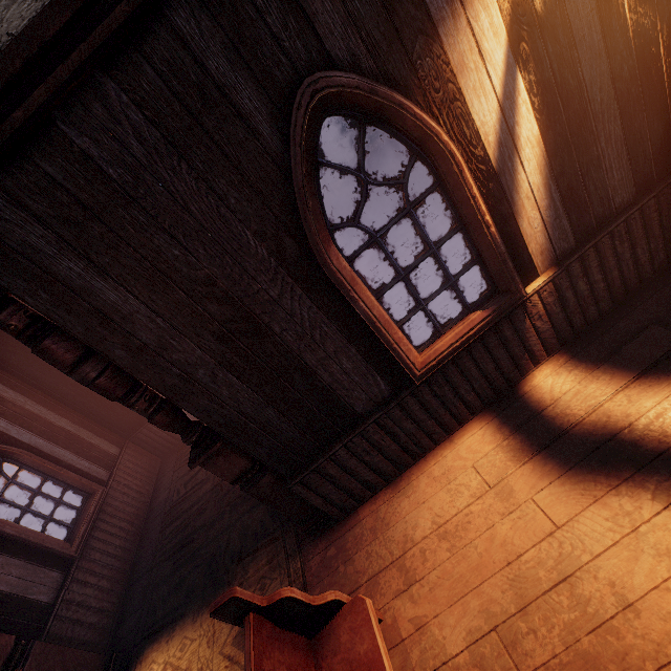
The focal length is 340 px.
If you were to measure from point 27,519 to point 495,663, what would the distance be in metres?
9.62

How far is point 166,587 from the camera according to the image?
174 inches

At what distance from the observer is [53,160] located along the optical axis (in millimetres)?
1777

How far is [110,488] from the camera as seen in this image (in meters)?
5.93

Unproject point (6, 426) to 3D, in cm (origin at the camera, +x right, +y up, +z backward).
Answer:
(-516, -142, -527)

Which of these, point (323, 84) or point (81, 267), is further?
point (81, 267)

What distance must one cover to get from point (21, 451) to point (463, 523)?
6296 mm

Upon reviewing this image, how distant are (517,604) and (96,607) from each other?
5.40m

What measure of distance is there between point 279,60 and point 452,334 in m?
2.23

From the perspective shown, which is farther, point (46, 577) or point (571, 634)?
point (46, 577)

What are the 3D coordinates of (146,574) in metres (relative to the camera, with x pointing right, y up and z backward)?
(-2.79, -3.52, -4.95)

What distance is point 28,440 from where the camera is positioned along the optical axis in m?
5.39

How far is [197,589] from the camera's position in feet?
13.3

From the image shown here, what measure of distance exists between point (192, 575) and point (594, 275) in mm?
5638

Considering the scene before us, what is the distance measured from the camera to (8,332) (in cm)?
213

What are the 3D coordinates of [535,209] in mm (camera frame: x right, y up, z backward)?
(1558, 986, -2617)

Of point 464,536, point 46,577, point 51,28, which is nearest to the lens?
point 51,28

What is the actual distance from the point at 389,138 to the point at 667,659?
13068mm

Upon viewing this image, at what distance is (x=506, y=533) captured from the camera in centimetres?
256

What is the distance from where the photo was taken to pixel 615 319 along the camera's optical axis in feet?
10.3

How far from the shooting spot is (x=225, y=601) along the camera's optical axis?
81.4 inches

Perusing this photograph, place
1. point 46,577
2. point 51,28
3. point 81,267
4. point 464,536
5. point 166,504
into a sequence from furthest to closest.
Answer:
1. point 166,504
2. point 46,577
3. point 464,536
4. point 81,267
5. point 51,28
